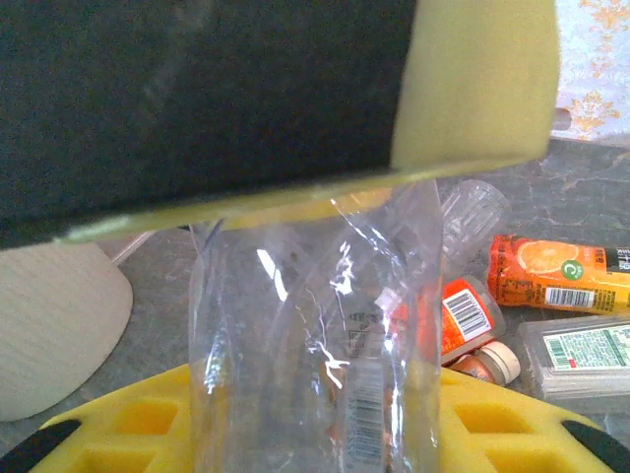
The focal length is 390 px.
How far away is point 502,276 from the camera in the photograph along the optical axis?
0.330m

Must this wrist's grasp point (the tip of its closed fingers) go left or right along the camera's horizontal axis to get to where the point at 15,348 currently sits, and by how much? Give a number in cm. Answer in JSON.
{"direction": "left", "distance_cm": 30.4}

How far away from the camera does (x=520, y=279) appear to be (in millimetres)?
323

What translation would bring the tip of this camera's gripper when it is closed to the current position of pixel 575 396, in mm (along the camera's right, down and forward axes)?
(189, 85, 188)

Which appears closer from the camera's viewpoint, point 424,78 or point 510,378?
point 424,78

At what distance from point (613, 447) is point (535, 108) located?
0.170 ft

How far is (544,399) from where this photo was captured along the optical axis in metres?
0.303

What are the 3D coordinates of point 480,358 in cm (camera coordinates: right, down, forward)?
(13.0, 10.0, 30.7)

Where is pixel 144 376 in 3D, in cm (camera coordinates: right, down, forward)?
(-19.7, 16.2, 43.1)

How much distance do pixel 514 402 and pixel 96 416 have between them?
0.241 feet

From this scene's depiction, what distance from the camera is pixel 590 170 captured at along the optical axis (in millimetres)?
447

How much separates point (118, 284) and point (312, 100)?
1.808 feet

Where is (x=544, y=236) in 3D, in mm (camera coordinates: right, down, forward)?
(239, 4, 404)

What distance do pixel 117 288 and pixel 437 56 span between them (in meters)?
0.548

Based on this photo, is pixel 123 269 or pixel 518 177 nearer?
pixel 518 177

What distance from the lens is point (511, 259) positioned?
328 millimetres

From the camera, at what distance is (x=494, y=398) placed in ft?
0.233

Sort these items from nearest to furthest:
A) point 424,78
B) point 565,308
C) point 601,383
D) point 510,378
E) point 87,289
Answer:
point 424,78 < point 601,383 < point 510,378 < point 565,308 < point 87,289

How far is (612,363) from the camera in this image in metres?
0.254

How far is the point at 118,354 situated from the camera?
464 millimetres

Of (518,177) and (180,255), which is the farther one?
(180,255)

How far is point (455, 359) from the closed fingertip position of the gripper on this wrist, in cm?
25.4

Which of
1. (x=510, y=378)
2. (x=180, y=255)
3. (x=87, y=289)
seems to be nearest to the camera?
(x=510, y=378)

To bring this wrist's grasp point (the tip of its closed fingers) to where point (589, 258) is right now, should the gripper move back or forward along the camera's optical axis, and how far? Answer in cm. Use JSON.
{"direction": "forward", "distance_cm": 21.5}

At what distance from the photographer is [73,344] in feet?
1.392

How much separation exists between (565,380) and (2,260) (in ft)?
1.546

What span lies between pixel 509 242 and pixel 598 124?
0.256m
